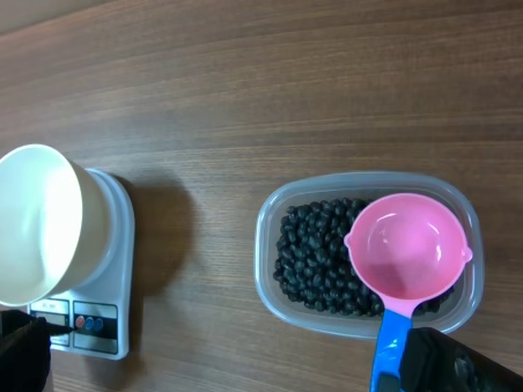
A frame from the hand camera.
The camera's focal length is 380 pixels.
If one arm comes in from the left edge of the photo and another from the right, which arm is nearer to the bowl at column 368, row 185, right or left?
Right

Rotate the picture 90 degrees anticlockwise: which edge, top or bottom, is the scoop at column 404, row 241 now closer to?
Top

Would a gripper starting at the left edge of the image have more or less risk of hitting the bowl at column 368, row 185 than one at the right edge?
Less

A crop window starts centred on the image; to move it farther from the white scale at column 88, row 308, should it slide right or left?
Right

